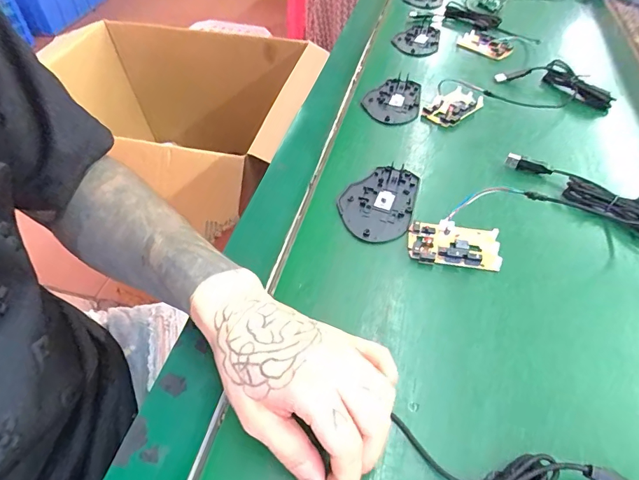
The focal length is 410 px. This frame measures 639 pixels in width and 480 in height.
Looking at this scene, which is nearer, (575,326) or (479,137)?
(575,326)

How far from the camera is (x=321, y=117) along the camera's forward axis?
51.3cm

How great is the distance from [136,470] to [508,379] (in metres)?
0.253

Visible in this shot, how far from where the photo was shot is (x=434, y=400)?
291mm

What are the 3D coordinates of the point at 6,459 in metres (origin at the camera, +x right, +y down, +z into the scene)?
(-0.185, 0.130, 0.241)

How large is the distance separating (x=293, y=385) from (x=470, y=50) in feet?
2.139

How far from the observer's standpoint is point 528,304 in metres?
0.339

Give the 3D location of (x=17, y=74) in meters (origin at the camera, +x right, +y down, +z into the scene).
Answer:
(-0.198, -0.109, 0.264)

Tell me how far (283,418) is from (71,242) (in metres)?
0.235

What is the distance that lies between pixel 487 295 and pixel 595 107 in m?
0.387

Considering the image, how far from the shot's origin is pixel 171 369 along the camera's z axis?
0.295m

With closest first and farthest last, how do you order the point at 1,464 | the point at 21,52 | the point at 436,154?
the point at 1,464, the point at 21,52, the point at 436,154

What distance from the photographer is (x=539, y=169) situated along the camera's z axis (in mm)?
454

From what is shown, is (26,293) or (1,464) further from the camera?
(26,293)

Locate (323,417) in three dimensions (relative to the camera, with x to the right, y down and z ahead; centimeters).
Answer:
(0.2, 9.5, 22.2)

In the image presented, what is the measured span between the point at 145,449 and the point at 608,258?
1.360 ft

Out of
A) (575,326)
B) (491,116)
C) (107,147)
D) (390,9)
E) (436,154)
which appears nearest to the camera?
(575,326)

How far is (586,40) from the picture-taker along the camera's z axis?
2.517ft

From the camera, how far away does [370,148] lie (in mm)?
487

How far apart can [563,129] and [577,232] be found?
0.611 feet

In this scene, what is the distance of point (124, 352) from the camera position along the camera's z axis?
44.1cm

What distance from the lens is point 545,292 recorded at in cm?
34.9

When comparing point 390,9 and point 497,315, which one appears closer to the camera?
point 497,315
